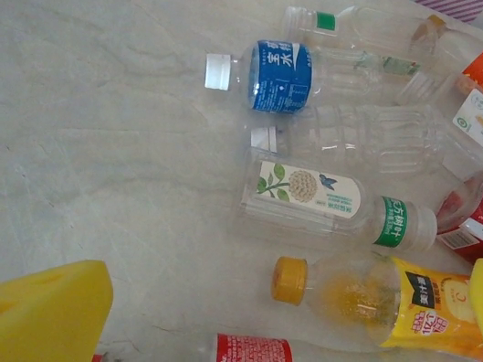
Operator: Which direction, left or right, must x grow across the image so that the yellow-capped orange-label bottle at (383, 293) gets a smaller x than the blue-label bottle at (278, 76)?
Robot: left
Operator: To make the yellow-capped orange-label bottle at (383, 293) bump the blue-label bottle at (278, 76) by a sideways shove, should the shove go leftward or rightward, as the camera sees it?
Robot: leftward
